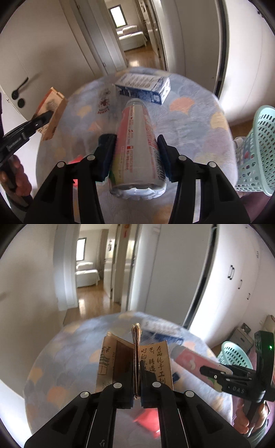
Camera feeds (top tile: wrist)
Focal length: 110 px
**checking depth order, the table near (189, 129) or the surface at (174, 198) nearer the camera?**
The surface at (174, 198).

**From the camera's point of view, which is nearer: the surface at (80, 84) or the surface at (199, 144)?**
The surface at (199, 144).

**What distance separates the surface at (207, 109) from the camera? Answer in cm.**
18.3 centimeters.

**Is the surface at (91, 69) at a shallower depth than the surface at (166, 104)? Answer yes or no.**
No.

**Could you estimate how far the surface at (196, 98) is from the camera? Answer in cm.**
21.0 centimeters.

